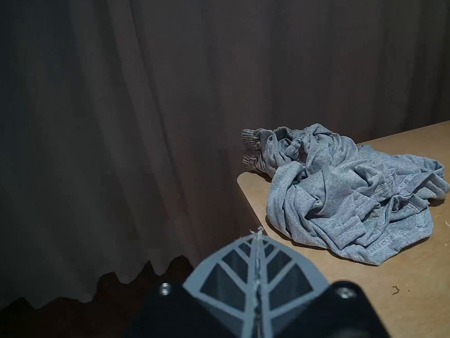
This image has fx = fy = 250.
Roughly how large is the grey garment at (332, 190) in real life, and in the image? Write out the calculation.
Actual size: about 22.9 cm
Edge pixels: (244, 163), (432, 222)
Apparent size = sqrt((432 - 244)^2 + (222 - 163)^2) = 197 px
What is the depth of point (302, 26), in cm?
82.1
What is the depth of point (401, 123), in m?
1.105
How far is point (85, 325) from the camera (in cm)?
84.4
